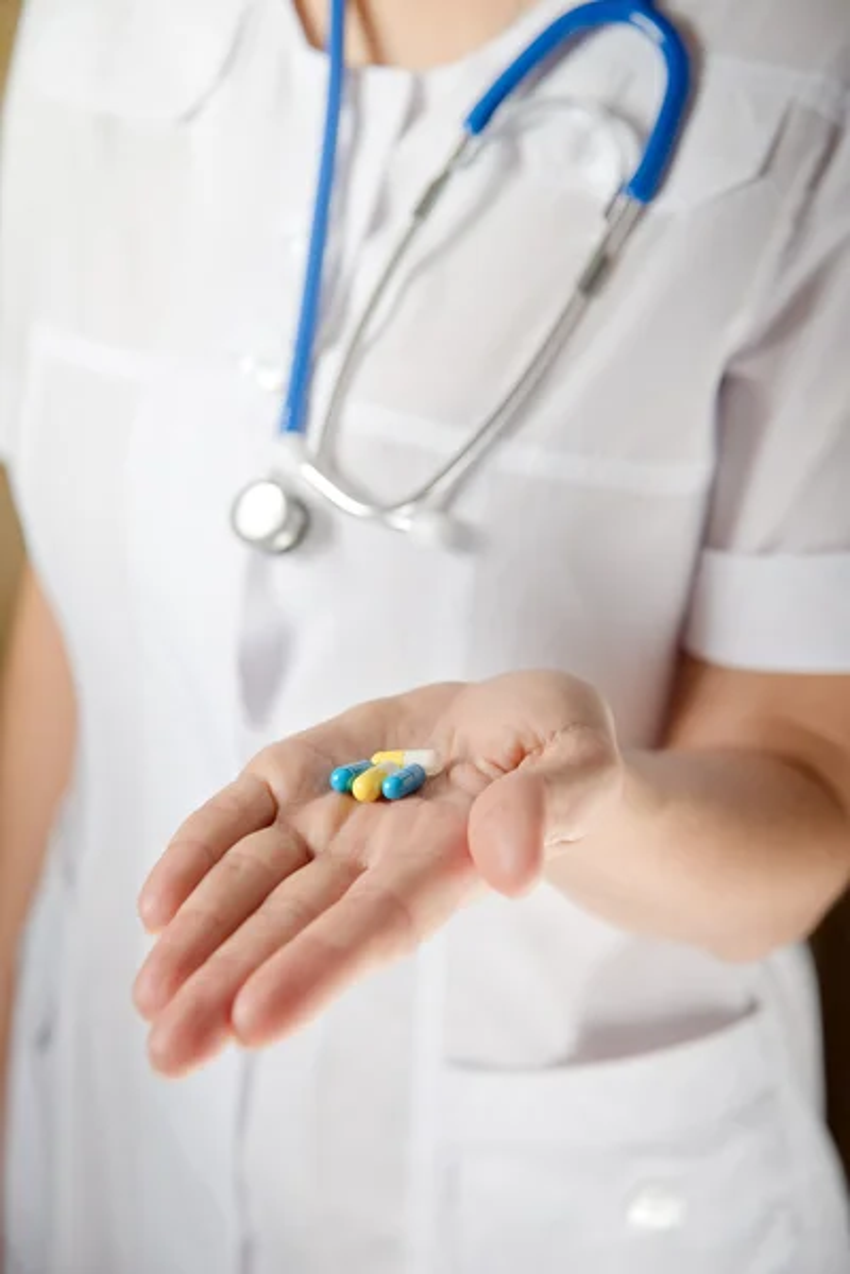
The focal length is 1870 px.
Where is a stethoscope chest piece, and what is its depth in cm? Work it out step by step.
Position in the image: (270, 517)
Opposite edges: (236, 497), (302, 538)
Apparent size = √((302 - 236)² + (538 - 497)²) = 78 px
Physical size ≈ 4.4 cm
Distance from the camera = focal length · physical size / apparent size = 1870 · 4.4 / 78 = 105.5 cm
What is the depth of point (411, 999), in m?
1.19
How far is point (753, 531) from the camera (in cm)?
110.5
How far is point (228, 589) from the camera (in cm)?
113.4
